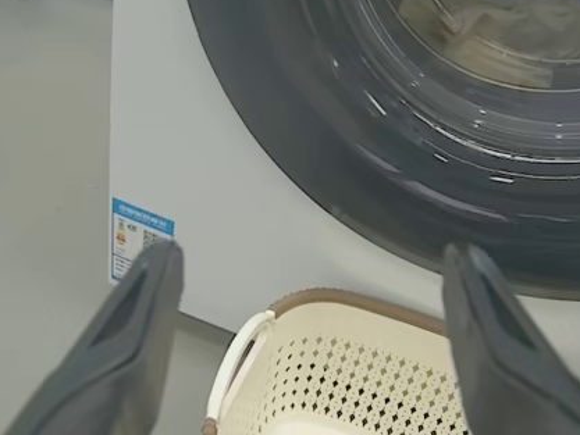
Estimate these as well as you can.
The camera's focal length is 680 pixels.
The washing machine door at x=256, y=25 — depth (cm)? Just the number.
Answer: 44.9
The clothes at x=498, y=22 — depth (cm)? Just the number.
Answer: 45.3
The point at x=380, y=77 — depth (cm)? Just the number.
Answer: 48.7
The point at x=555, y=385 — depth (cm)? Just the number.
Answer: 7.6
